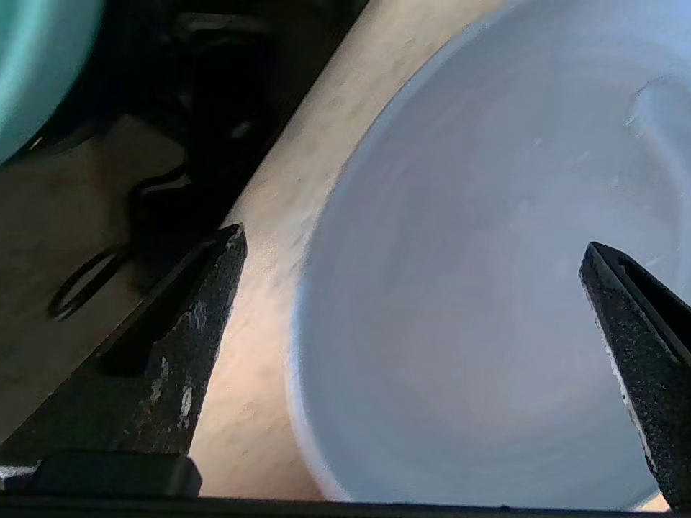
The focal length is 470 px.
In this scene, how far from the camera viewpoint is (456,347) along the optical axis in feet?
0.541

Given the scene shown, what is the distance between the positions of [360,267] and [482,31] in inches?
3.02

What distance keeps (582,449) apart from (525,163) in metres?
0.134

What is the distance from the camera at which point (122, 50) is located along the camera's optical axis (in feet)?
0.358

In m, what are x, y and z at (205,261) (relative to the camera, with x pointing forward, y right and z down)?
(0.108, -0.031, 0.001)

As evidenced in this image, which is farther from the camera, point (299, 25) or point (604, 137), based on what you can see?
point (604, 137)

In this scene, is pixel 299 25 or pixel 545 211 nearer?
pixel 299 25

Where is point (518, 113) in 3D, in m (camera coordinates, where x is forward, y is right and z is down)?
(0.145, 0.055, -0.046)

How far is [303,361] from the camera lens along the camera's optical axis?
144 millimetres

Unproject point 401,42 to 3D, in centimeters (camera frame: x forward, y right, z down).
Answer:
(12.5, 1.5, -5.8)

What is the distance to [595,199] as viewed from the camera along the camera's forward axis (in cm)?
16.6

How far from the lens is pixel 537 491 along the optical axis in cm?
19.4

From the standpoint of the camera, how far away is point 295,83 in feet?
0.399

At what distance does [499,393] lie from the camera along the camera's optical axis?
6.96 inches

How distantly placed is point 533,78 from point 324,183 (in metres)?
0.074

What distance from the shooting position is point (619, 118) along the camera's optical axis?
0.158 m

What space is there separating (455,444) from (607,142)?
4.88 inches

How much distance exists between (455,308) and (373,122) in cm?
6.9

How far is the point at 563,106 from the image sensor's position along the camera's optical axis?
0.149m

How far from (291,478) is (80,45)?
136 mm
